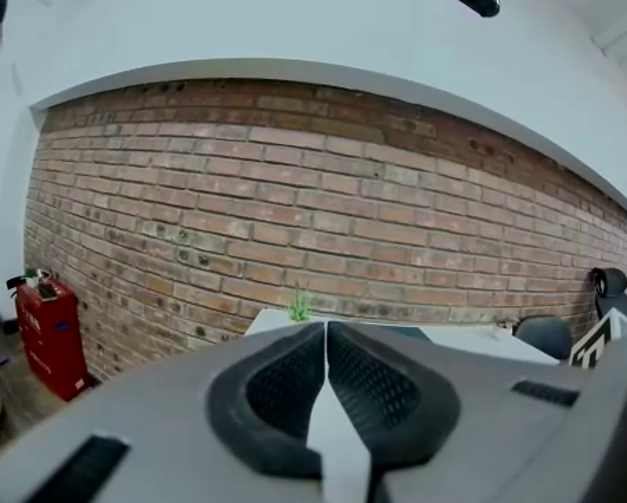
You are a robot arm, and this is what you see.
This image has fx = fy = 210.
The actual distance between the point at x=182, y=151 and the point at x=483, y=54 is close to 41 in.
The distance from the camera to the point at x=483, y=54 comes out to 14 in.
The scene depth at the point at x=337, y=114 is 21 in.
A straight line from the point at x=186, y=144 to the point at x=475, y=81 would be 36 in long.
